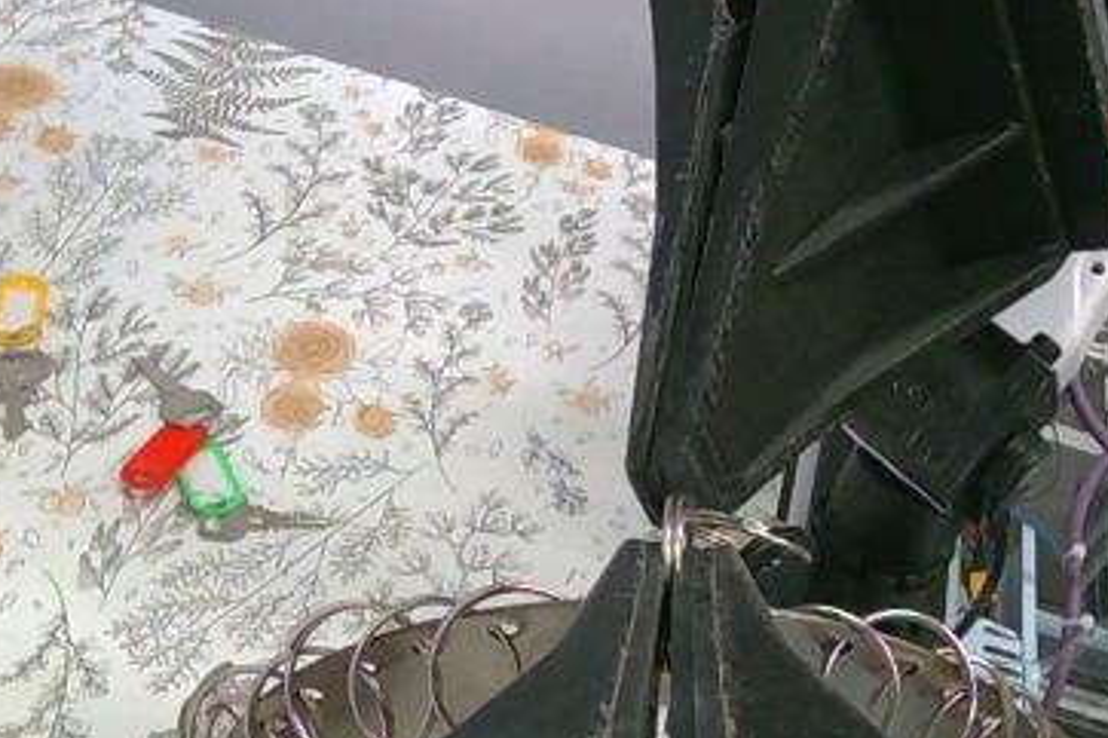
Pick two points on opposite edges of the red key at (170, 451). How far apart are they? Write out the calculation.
Physical span ≈ 3.9 cm
Opposite edges: (134, 488), (197, 425)
Apparent span = √((197 - 134)² + (488 - 425)²) = 89 px
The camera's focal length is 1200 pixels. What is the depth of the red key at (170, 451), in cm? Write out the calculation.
Depth = focal length × physical span / apparent span = 1200 × 3.9 / 89 = 52.6 cm
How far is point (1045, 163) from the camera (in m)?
0.184
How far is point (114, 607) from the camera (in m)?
0.471
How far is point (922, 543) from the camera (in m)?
0.538
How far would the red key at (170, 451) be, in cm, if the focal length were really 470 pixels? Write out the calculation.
Depth = focal length × physical span / apparent span = 470 × 3.9 / 89 = 20.6 cm
